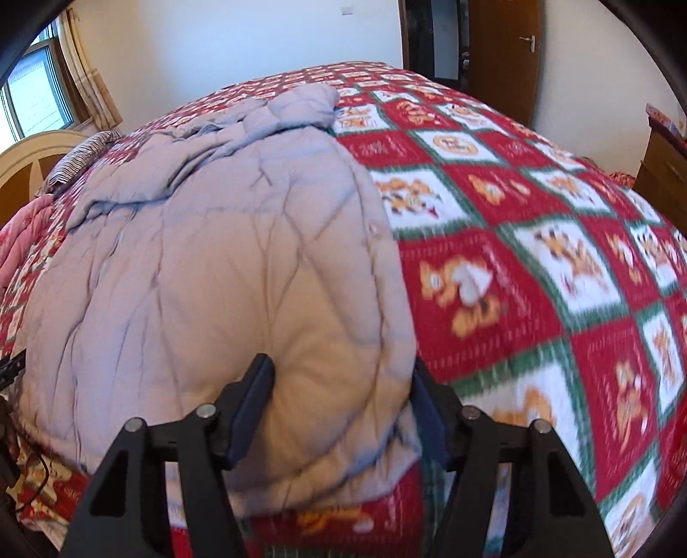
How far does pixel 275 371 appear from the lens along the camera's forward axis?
105 mm

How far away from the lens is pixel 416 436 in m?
0.092

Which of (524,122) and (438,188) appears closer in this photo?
(438,188)

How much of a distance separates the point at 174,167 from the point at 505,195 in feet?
1.060

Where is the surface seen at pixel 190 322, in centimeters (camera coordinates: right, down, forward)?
(-7.4, 1.5, 11.9)

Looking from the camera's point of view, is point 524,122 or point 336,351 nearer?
point 336,351

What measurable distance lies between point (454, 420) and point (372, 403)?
33 mm

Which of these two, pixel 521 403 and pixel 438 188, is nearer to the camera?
pixel 521 403

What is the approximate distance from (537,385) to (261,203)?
19.8 cm

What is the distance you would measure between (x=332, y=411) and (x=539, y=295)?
12.8cm

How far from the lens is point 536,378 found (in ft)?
0.309

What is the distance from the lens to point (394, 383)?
3.75 inches

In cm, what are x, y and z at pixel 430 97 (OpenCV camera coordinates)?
(18.5, -38.1, 38.3)

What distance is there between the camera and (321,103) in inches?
11.01

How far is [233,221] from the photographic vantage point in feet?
0.538

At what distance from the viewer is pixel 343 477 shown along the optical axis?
0.082m

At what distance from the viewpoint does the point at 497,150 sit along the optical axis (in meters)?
0.234

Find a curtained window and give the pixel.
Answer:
(34, 90)
